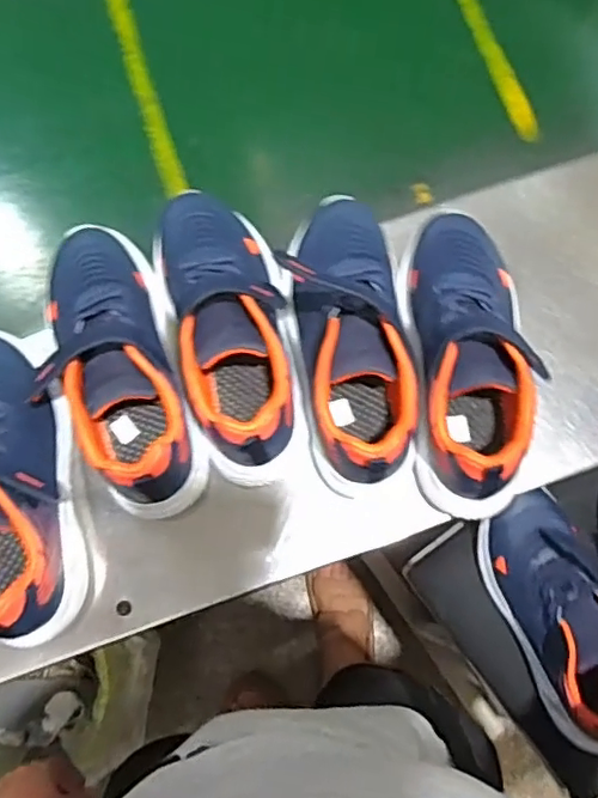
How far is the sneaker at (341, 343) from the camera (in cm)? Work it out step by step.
Opposite edges: (330, 201), (377, 484)
Actual span across the view ≈ 23.1 cm
Span in the image = √((377 - 330)² + (484 - 201)²) = 287 px
Focal length ≈ 670 px
Distance from the camera = focal length · actual span / span in the image = 670 · 23.1 / 287 = 53.9 cm
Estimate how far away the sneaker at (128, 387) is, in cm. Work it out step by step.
Opposite edges: (77, 227), (160, 515)
Actual span across the view ≈ 24.0 cm
Span in the image = √((160 - 77)² + (515 - 227)²) = 300 px
Distance from the camera = focal length · actual span / span in the image = 670 · 24.0 / 300 = 53.6 cm
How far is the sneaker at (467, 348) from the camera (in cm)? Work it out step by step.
Opposite edges: (463, 213), (486, 517)
Actual span across the view ≈ 24.4 cm
Span in the image = √((486 - 463)² + (517 - 213)²) = 305 px
Distance from the camera = focal length · actual span / span in the image = 670 · 24.4 / 305 = 53.6 cm
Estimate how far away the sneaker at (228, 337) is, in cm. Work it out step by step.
Opposite edges: (200, 192), (259, 483)
Actual span across the view ≈ 23.8 cm
Span in the image = √((259 - 200)² + (483 - 192)²) = 297 px
Distance from the camera = focal length · actual span / span in the image = 670 · 23.8 / 297 = 53.7 cm
